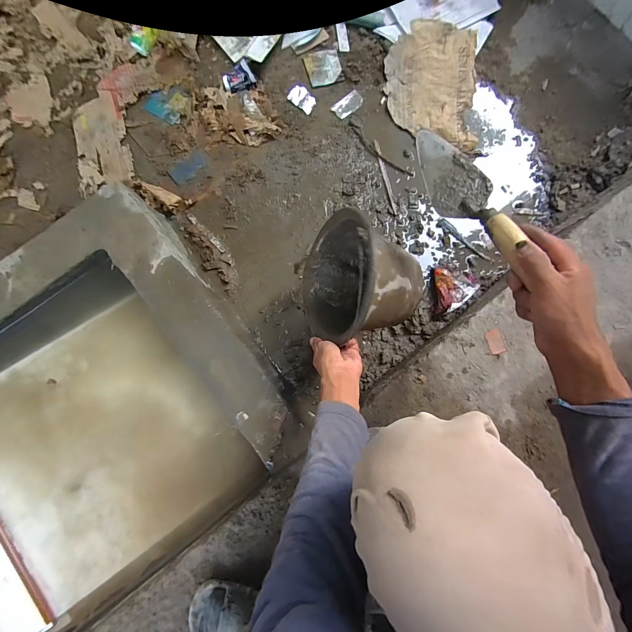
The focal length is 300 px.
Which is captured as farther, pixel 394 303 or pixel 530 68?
pixel 530 68

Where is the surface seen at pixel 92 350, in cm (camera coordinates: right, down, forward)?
(-52.4, 8.1, 71.4)

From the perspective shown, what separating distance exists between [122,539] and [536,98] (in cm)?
168.2

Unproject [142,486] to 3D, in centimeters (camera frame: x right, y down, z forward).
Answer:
(-38.5, 37.7, 67.4)

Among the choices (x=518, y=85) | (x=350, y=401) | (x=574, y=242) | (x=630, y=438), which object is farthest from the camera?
(x=518, y=85)

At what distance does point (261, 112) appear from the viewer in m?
0.938

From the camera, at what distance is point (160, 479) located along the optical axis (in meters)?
0.676

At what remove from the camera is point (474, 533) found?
0.153 meters

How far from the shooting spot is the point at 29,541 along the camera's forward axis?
2.175 ft

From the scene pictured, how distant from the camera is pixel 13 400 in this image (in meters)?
0.676

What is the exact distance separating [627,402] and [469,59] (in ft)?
3.795

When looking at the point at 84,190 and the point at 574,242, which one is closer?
the point at 574,242

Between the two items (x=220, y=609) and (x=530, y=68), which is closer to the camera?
(x=220, y=609)

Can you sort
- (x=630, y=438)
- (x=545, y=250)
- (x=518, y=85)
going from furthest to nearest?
(x=518, y=85) → (x=545, y=250) → (x=630, y=438)

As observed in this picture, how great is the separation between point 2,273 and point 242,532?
74.7 centimetres

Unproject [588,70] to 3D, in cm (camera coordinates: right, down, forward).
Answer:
(91.7, -82.5, 102.5)

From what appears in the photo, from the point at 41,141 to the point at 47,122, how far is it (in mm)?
67

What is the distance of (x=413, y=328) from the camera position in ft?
2.710

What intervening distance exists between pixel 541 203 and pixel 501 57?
0.518 metres

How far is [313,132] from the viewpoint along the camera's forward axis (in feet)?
3.061

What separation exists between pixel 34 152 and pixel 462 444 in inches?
52.96

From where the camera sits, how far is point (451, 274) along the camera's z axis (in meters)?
0.871

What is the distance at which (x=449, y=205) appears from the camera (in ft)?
1.541
